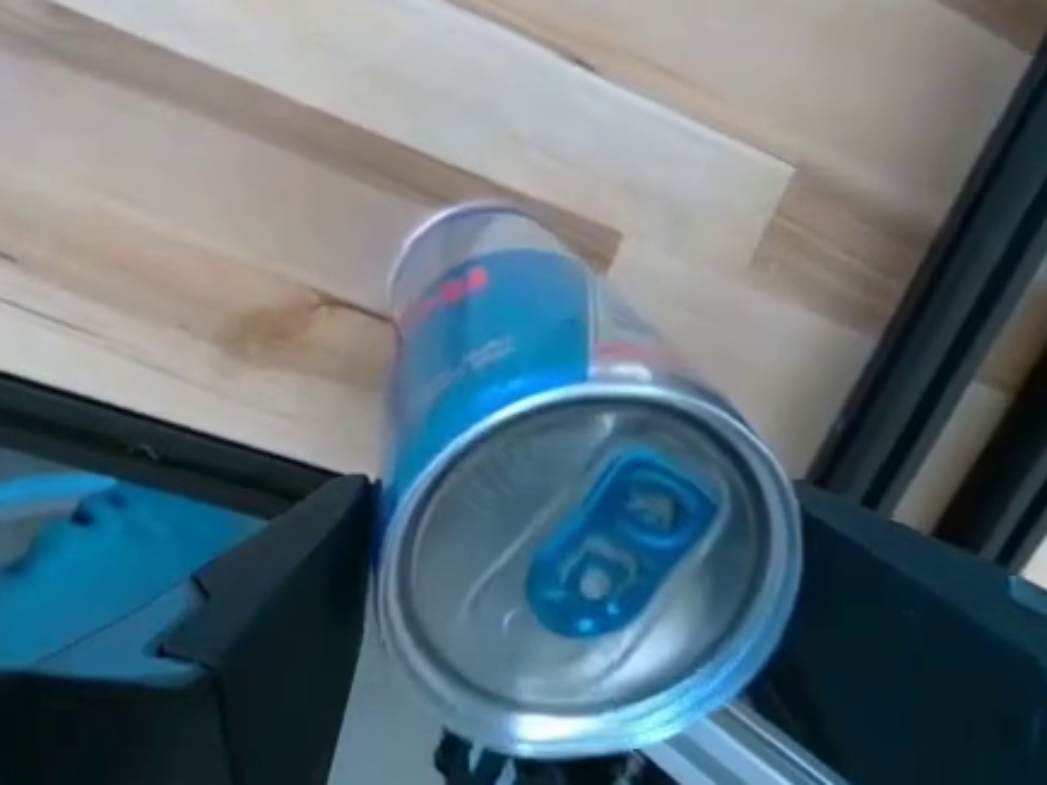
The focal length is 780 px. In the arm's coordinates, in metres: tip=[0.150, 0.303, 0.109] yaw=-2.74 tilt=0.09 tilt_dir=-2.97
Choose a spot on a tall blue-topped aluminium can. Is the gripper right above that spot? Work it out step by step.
Tall blue-topped aluminium can: at (586, 526)
Where the gripper would land: (588, 507)
Error right in the image ≈ -0.003 m
Error up in the image ≈ 0.004 m
Image right, in the arm's axes = (cos(yaw), sin(yaw)) = (cos(-2.74), sin(-2.74)) = (-0.920, -0.391)
Image up, in the arm's axes = (-sin(yaw), cos(yaw)) = (0.391, -0.920)
Move = error right × image right + error up × image up = -0.003 × (-0.920, -0.391) + 0.004 × (0.391, -0.920) = (0.004, -0.003) m
New position = tip + move = (0.150, 0.303) + (0.004, -0.003) = (0.154, 0.300) m
Length of the move = √(0.004² + (-0.003)²) = 0.005 m
Lined up (within 0.02 m)? 0.005 < 0.02, so yes
